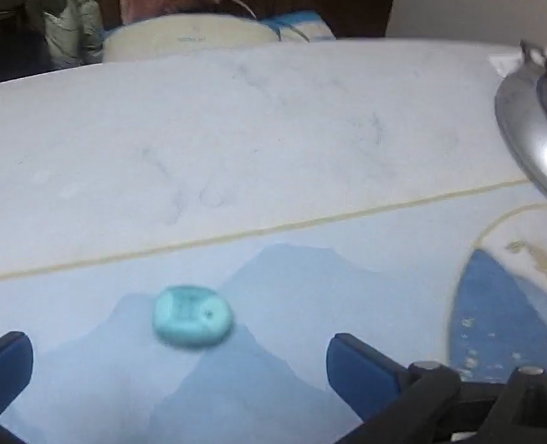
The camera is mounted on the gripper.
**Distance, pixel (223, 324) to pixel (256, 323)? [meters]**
0.024

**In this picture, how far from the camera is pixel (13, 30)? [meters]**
0.871

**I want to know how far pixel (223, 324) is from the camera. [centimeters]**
22.8

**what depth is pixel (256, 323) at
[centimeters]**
24.7

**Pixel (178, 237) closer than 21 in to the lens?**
Yep.

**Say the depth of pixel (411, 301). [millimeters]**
264

